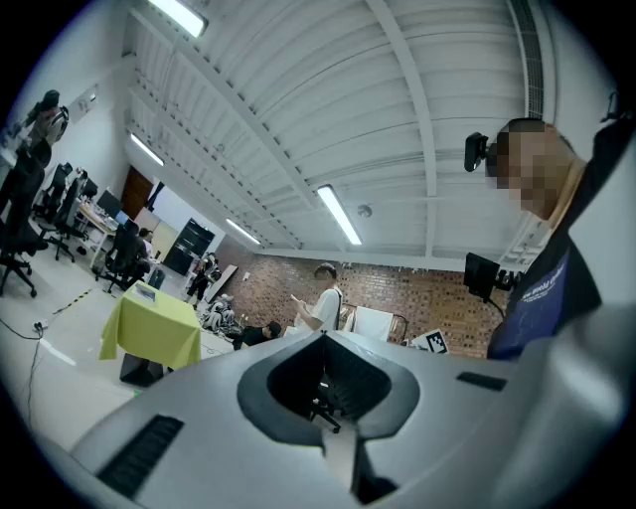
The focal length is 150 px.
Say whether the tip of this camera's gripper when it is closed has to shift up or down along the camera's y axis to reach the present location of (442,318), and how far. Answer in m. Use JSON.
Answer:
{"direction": "down", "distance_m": 0.844}

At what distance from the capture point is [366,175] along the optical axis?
1.766m

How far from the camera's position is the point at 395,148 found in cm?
132.7

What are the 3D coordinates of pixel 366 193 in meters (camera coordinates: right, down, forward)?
(0.635, -0.932, 2.028)

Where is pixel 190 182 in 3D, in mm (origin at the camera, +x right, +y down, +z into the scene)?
(-3526, -2033, 3037)

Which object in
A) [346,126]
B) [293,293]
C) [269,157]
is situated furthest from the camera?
[293,293]

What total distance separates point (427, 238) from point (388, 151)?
55.32 inches

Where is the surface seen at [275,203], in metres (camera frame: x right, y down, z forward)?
(-0.960, -1.142, 2.968)

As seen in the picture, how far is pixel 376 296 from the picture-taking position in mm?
2500

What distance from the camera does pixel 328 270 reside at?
1.431 meters

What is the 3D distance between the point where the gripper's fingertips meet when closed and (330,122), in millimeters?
1937

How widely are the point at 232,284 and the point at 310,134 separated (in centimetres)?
547.6

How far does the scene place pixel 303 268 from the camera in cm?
374.9

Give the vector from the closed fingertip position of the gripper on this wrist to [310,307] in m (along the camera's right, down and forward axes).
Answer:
(-0.227, 0.904, 2.715)

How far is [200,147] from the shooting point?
198.6 cm

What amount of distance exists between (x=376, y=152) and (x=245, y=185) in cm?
252.6

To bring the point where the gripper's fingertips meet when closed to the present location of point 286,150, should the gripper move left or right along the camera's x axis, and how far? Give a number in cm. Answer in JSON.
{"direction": "left", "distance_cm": 49.2}

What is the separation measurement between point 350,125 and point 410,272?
92.54 inches

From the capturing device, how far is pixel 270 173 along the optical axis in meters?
2.257

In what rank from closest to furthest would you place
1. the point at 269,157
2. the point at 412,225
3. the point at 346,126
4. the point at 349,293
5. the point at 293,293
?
1. the point at 346,126
2. the point at 269,157
3. the point at 412,225
4. the point at 349,293
5. the point at 293,293

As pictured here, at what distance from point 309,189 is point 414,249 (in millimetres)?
2178

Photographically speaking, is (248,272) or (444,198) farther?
(248,272)

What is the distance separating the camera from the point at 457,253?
2129 mm

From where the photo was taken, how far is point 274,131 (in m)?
1.565

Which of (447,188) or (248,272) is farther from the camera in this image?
(248,272)

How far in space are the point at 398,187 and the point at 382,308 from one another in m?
1.865

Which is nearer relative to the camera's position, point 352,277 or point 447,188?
point 447,188
